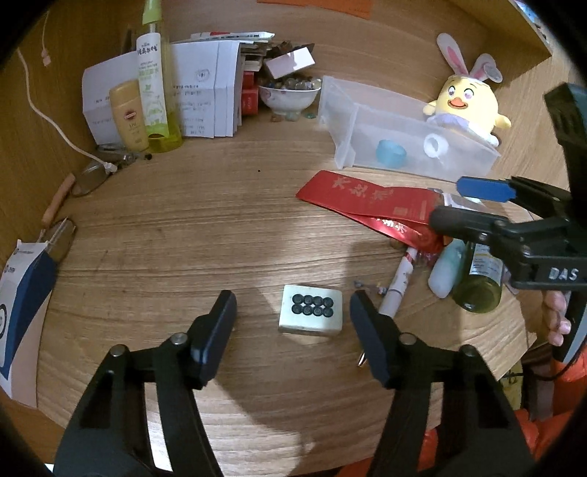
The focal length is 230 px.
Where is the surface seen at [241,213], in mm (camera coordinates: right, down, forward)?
(-43, -20, 182)

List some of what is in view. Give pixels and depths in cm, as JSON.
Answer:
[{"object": "white mahjong tile", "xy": [311, 310], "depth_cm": 11.6}, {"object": "white pen", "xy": [398, 279], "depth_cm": 13.8}]

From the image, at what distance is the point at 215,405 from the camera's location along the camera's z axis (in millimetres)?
90

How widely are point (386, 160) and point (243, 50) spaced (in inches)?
9.09

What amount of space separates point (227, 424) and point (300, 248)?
0.414 ft

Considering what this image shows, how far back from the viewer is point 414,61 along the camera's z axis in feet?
1.05

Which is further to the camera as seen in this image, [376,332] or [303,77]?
[303,77]

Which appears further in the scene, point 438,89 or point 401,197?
point 438,89

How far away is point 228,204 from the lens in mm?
187

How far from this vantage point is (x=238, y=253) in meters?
0.16

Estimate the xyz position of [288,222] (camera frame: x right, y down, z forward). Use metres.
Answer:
(-0.004, -0.011, 0.180)

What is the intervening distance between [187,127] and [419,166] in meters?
0.31

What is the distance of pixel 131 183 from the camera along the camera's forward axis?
0.20 meters

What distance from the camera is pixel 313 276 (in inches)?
5.88

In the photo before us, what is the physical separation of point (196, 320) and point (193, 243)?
86 millimetres

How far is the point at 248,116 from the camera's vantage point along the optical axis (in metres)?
0.32

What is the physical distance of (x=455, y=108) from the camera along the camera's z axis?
1.014 feet

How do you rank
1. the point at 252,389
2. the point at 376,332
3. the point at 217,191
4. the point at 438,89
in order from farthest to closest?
the point at 438,89 > the point at 217,191 > the point at 252,389 > the point at 376,332
